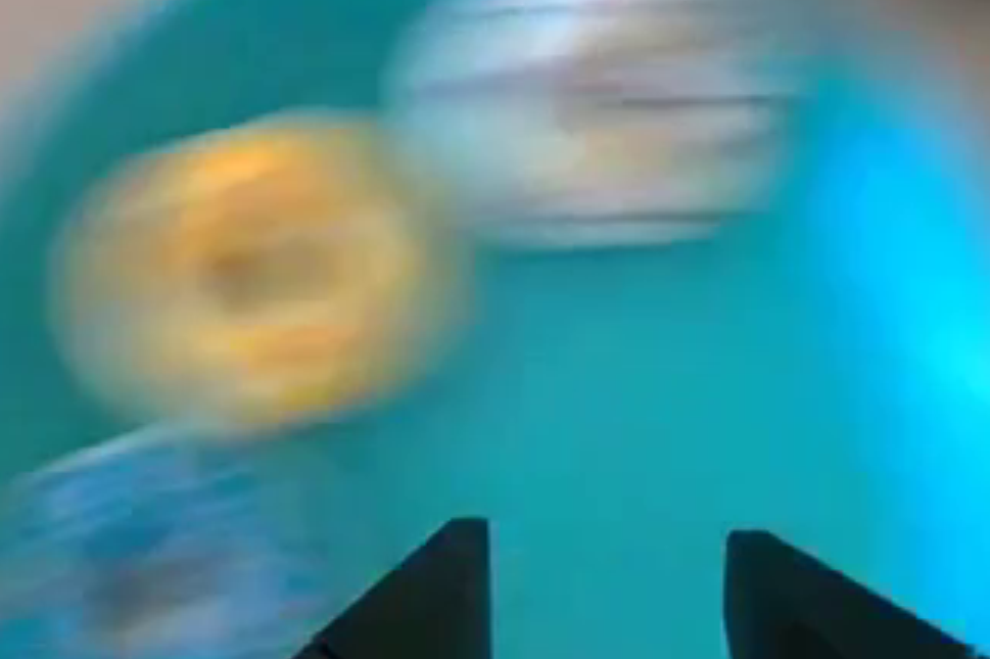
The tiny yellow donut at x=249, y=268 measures 7 centimetres across.
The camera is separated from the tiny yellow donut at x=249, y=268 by 18 centimetres.
